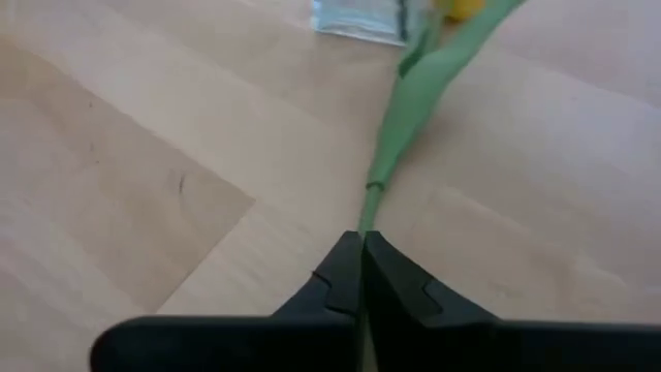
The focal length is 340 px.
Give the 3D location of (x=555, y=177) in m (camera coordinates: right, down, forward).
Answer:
(0.077, -0.004, 0.115)

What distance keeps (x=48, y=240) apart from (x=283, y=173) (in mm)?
70

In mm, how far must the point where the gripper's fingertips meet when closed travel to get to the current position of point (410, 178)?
27

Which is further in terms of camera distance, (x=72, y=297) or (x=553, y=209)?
(x=553, y=209)

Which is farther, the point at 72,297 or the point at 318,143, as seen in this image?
the point at 318,143

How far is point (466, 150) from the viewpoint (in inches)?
4.65

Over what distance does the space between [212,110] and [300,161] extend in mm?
39

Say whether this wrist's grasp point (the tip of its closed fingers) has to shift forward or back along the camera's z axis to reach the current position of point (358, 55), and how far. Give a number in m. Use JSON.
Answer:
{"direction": "forward", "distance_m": 0.029}

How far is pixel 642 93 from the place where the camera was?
138 millimetres

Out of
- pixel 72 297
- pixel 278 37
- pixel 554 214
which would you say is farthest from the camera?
pixel 278 37

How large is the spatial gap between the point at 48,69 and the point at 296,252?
120 mm

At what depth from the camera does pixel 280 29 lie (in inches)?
5.66

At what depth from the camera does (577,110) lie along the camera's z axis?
0.131 metres

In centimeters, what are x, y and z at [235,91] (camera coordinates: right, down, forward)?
(-3.6, -3.6, 12.5)

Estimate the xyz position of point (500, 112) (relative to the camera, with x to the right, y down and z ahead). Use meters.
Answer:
(0.065, -0.029, 0.128)

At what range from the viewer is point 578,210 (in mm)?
109

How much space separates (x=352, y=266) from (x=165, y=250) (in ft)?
0.179

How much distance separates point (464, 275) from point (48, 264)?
0.117 meters

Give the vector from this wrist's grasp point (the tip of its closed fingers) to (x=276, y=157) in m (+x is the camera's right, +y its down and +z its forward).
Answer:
(-0.029, -0.029, 0.003)

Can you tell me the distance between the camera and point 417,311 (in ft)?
0.198

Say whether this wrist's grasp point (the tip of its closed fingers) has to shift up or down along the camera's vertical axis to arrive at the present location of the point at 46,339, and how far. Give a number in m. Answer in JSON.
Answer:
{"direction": "down", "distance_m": 0.019}

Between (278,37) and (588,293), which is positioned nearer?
(588,293)

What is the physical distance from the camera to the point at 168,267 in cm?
9.2

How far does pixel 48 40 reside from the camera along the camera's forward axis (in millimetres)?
132

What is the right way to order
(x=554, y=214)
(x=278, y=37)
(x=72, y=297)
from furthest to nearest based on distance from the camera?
(x=278, y=37)
(x=554, y=214)
(x=72, y=297)

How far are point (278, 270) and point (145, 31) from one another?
0.385 ft

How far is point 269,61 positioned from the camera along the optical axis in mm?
134
